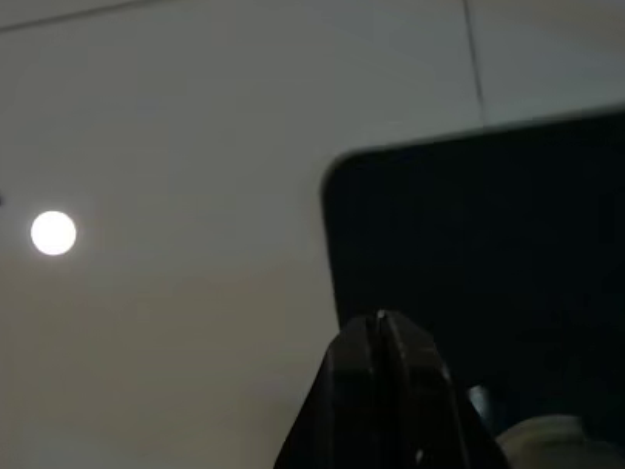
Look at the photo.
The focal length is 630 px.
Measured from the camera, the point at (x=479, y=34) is 64.9 centimeters away.
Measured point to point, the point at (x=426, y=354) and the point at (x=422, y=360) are 0.3 centimeters apart.
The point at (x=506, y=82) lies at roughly 64.5 centimeters from the camera.
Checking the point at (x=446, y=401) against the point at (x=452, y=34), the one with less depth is the point at (x=446, y=401).
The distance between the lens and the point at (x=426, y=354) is 8.6 centimeters.
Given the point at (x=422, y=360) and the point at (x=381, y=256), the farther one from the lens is the point at (x=381, y=256).
